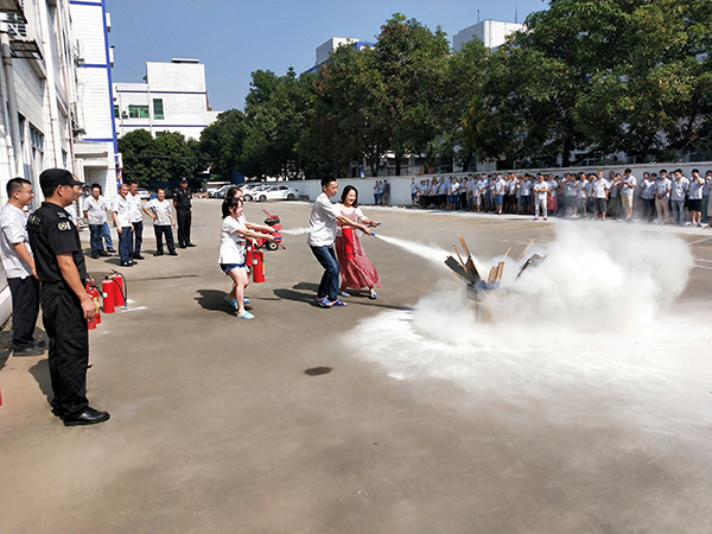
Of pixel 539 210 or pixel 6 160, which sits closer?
pixel 6 160

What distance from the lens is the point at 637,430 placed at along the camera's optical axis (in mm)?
4012

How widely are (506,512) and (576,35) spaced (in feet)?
86.9

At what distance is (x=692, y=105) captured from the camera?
23281 millimetres

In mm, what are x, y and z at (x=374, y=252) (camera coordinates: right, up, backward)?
(466, 376, -13727)

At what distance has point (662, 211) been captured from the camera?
18234 millimetres

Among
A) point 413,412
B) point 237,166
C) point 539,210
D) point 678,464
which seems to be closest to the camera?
point 678,464

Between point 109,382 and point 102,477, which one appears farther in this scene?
point 109,382

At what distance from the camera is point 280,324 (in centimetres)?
730

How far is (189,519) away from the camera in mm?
3127

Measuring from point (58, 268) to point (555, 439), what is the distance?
3995 millimetres

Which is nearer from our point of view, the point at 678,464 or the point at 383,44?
the point at 678,464

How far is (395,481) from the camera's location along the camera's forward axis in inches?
136

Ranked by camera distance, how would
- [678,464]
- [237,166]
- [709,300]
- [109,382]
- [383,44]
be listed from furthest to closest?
1. [237,166]
2. [383,44]
3. [709,300]
4. [109,382]
5. [678,464]

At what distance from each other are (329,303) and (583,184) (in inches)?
621

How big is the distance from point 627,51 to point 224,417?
2565cm

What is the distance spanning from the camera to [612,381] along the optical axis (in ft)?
16.0

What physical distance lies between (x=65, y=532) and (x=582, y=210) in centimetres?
2101

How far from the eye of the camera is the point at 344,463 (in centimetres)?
368

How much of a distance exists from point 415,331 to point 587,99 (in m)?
19.9

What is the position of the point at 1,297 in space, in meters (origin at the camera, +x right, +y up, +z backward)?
(-5.17, -0.44, -7.90)

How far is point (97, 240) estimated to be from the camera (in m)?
14.2

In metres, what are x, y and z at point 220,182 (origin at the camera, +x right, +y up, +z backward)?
(-19.07, 11.91, -76.00)
